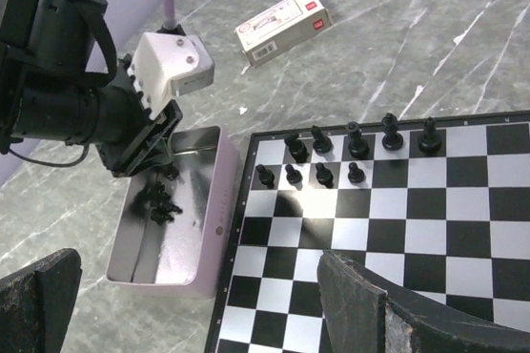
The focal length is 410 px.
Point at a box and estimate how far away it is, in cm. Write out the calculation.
Pixel: (295, 19)
Opposite edges: (243, 49), (321, 5)
Size in the image = √((321 - 243)² + (49 - 5)²) = 90 px
Physical size ≈ 10.9 cm
Distance from the camera = focal length × physical size / size in the image = 410 × 10.9 / 90 = 49.7 cm
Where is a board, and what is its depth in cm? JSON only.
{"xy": [446, 221], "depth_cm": 35.1}
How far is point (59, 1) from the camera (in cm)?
28.4
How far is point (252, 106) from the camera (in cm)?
53.4
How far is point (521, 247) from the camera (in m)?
0.32
